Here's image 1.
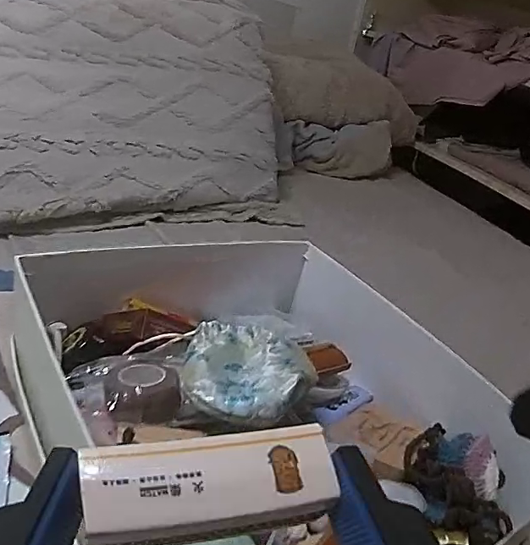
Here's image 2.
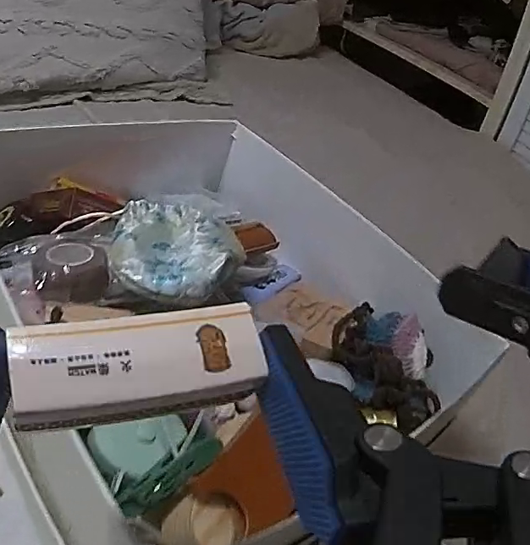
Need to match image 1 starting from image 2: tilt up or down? up
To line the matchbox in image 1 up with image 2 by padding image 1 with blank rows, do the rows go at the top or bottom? bottom
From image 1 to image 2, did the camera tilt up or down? down
